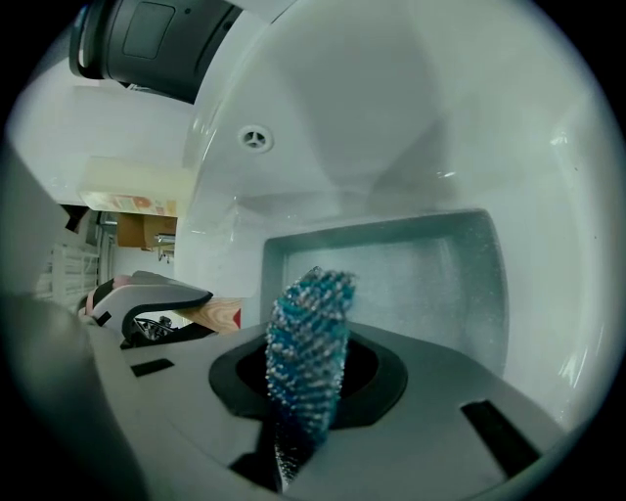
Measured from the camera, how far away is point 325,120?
3.26 inches

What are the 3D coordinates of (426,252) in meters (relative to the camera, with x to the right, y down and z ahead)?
(0.101, 0.005, 0.112)

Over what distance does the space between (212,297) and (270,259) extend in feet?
0.25

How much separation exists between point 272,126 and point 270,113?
0.01 m

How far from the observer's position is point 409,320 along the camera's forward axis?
0.10 metres

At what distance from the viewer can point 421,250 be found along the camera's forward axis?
11.4cm

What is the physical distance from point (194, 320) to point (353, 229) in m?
0.19

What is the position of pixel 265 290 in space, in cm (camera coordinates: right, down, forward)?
(-4.4, 4.0, 13.2)

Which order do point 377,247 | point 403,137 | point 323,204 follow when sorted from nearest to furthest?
point 403,137 → point 377,247 → point 323,204

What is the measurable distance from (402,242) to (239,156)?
0.543 ft

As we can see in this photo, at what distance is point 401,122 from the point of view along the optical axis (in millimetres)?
74

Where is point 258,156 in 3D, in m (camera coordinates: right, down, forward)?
(-0.047, -0.080, 0.113)

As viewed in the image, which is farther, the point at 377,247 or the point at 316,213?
the point at 316,213

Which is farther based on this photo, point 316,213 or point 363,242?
point 316,213

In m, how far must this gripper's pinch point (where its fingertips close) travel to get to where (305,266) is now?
0.06

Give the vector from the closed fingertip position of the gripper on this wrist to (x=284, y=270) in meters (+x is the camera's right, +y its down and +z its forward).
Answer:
(-0.024, -0.028, 0.051)

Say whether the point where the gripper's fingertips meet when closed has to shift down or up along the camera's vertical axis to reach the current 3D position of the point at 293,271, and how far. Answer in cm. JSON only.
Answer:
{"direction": "up", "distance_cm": 2.7}

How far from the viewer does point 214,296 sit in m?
0.14

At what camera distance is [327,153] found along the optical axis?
0.11m

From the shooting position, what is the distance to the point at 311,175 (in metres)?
0.14

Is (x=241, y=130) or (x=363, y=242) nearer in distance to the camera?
(x=241, y=130)

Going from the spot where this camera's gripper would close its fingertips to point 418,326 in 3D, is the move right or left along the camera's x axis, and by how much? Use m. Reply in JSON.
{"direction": "right", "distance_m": 0.097}

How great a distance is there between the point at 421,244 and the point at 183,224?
0.42 meters

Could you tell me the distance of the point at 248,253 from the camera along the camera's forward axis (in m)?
0.18

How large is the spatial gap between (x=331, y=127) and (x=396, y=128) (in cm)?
4.7

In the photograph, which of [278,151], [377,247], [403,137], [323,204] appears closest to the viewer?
[403,137]

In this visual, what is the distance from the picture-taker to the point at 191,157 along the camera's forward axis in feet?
0.59
